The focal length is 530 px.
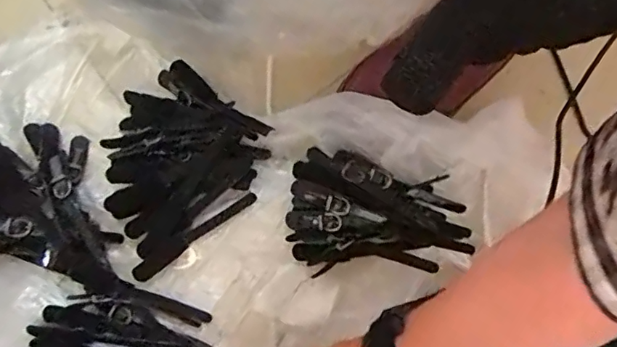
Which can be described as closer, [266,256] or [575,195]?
[575,195]

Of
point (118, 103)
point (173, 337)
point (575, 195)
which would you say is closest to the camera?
point (575, 195)

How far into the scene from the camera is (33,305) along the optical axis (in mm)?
489

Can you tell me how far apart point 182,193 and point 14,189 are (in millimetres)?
152

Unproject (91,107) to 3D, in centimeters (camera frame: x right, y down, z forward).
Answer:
(-22.3, -6.8, 54.7)

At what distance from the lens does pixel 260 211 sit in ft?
1.700

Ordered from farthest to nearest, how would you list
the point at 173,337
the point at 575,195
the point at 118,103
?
the point at 118,103 → the point at 173,337 → the point at 575,195

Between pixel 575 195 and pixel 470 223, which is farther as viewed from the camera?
pixel 470 223

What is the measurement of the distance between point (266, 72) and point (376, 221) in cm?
19.3

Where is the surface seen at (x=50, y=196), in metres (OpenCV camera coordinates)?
(-0.242, 0.021, 0.500)

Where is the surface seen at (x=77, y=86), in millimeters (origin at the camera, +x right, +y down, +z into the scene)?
(-238, -89, 550)

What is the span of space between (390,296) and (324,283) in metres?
0.061

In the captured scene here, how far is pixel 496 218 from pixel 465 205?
0.113 feet

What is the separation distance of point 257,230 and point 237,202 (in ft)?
0.110

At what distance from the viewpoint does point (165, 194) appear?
50.7 cm

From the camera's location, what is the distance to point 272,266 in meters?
0.513

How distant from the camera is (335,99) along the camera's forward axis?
0.452 m

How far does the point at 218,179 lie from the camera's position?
0.511 metres

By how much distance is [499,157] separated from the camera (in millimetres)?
475

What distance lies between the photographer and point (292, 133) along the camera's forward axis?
0.496m

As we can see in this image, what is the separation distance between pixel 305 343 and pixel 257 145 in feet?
0.615

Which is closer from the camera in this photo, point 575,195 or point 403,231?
point 575,195

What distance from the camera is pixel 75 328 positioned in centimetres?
48.0
